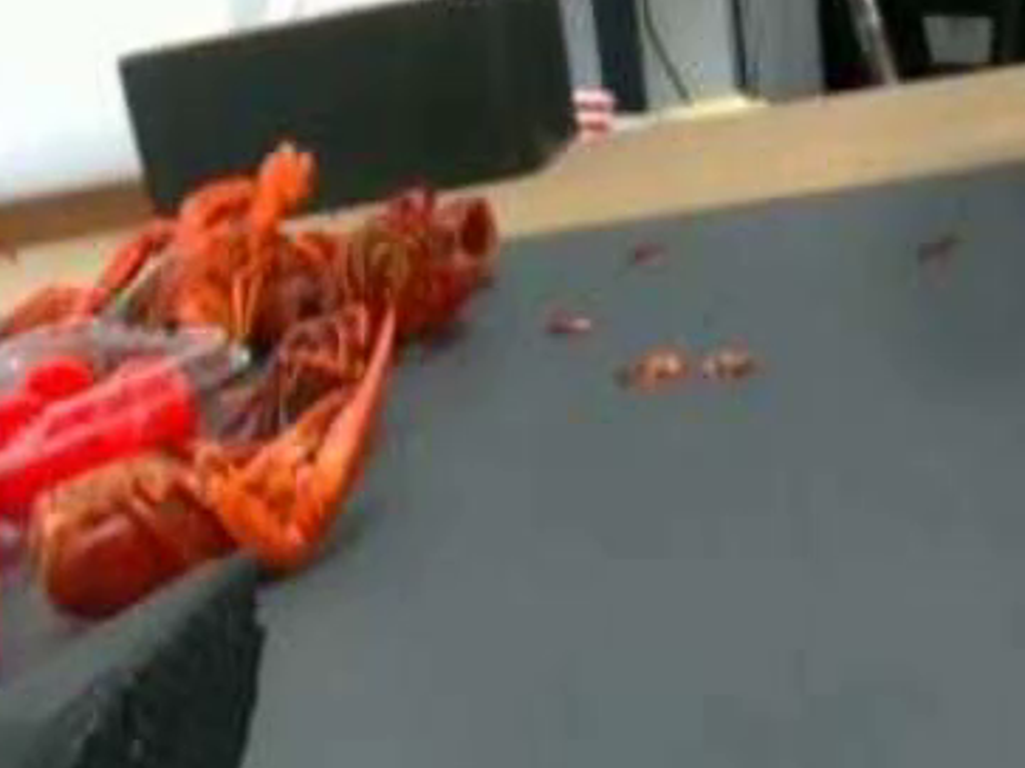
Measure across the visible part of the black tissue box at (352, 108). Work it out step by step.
Actual span ≈ 24.4 cm
Edges: (138, 151), (565, 66)
Span in the image = √((565 - 138)² + (151 - 66)²) = 435 px
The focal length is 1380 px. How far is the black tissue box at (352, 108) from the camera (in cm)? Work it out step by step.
Distance = focal length × actual span / span in the image = 1380 × 24.4 / 435 = 77.4 cm
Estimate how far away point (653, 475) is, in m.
0.351
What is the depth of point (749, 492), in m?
0.329
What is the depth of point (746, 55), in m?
2.039
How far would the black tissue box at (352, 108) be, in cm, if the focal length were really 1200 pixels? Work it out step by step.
Distance = focal length × actual span / span in the image = 1200 × 24.4 / 435 = 67.3 cm
